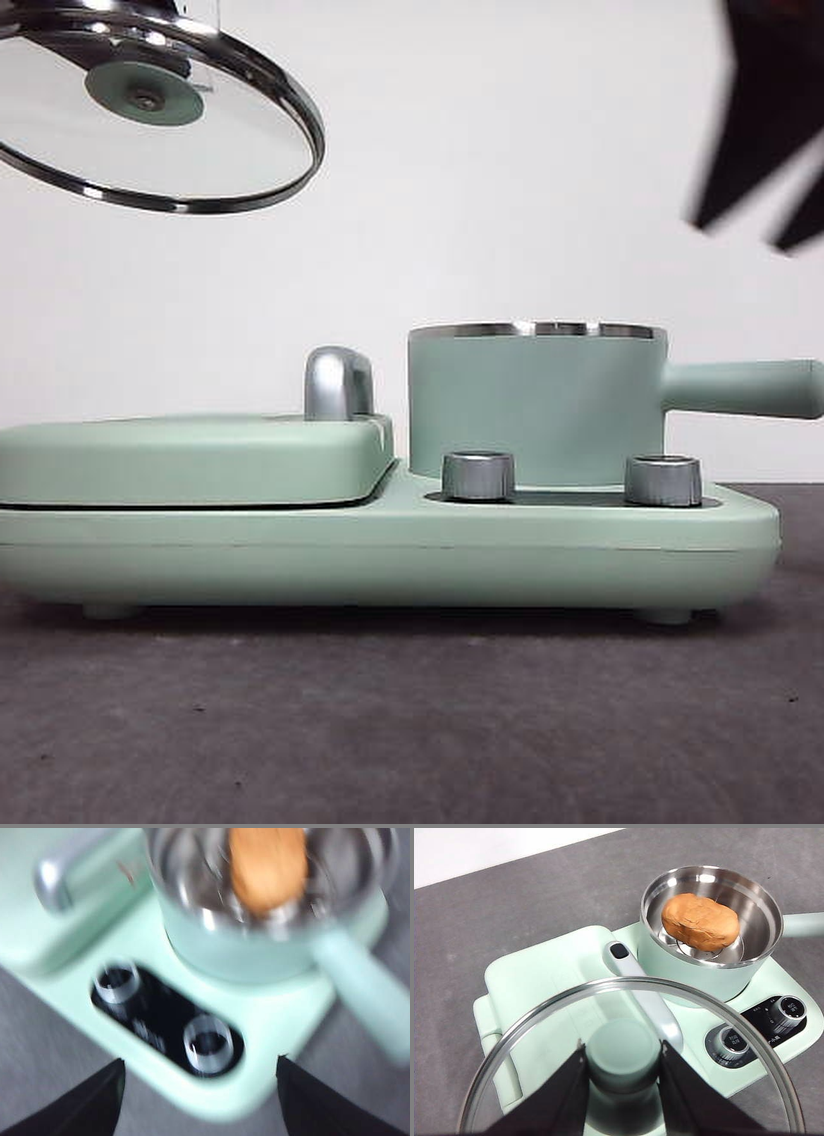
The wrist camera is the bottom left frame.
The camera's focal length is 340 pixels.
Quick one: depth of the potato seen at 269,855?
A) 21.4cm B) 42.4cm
A
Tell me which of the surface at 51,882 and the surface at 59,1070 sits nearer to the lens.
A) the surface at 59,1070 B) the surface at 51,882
B
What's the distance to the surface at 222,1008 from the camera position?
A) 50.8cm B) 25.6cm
B
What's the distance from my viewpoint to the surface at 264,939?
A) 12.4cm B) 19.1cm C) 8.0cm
B
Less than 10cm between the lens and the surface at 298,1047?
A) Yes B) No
B
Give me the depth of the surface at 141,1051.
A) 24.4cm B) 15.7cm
A
